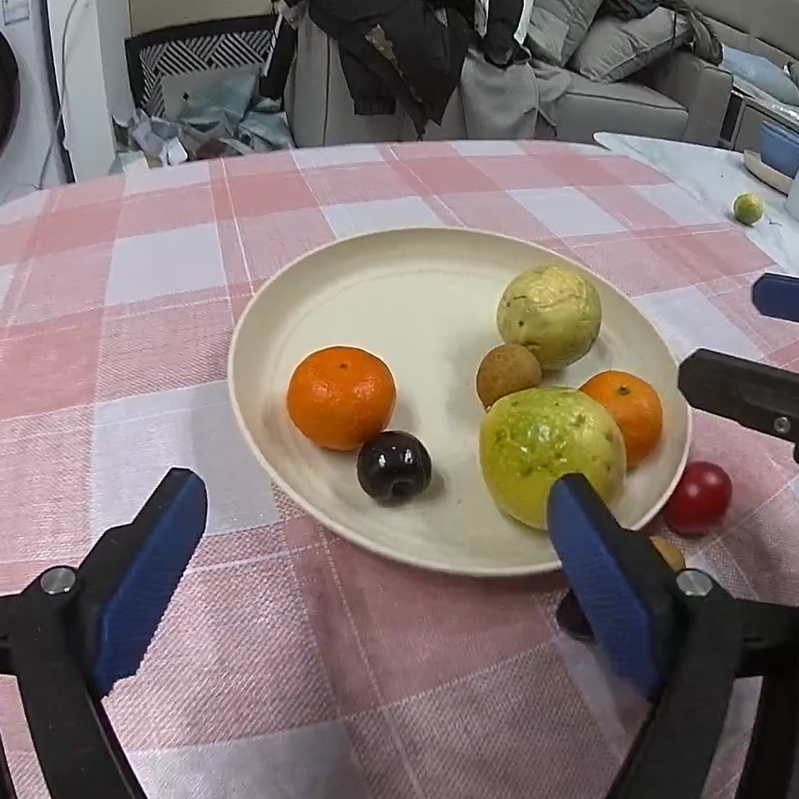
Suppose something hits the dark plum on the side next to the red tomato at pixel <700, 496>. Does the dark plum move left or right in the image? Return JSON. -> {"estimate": "left"}
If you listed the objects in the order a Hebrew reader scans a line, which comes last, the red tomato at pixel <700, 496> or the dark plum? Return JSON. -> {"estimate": "the dark plum"}
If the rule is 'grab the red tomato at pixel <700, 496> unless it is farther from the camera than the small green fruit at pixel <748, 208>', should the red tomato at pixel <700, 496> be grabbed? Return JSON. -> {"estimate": "yes"}
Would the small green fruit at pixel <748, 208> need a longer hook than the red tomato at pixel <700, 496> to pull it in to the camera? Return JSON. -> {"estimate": "yes"}
